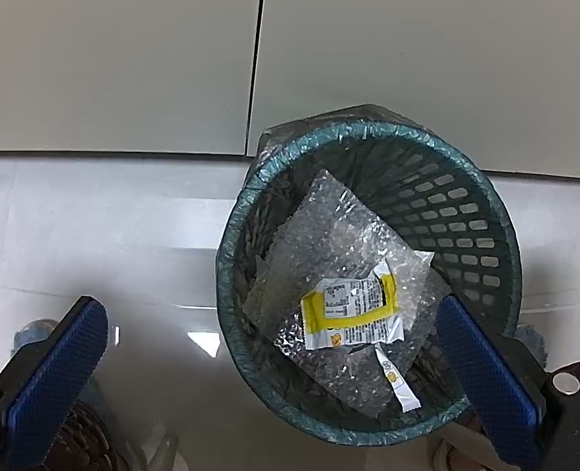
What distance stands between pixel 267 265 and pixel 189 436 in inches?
12.94

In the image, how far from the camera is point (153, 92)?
1.071ft

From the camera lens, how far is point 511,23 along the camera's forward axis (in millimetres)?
221

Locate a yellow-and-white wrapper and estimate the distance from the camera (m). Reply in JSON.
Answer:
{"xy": [351, 310], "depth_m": 0.406}

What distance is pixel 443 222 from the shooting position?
16.87 inches

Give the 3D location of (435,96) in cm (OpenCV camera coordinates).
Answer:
(12.9, -11.9, 32.8)

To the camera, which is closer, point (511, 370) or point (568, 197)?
point (511, 370)

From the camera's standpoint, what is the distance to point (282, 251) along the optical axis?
0.406 meters

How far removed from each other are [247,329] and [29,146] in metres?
0.361

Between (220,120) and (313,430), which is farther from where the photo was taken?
(220,120)

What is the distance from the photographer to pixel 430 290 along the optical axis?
444mm

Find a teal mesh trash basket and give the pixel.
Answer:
(474, 212)

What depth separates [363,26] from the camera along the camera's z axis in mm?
240

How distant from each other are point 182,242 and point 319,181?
10.01 inches

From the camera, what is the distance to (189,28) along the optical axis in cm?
24.3

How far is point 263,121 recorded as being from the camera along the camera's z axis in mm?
386

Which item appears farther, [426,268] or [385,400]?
[426,268]

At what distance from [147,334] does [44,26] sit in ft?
1.428

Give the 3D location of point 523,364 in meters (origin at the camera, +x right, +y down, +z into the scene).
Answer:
(0.054, 0.031, 0.081)
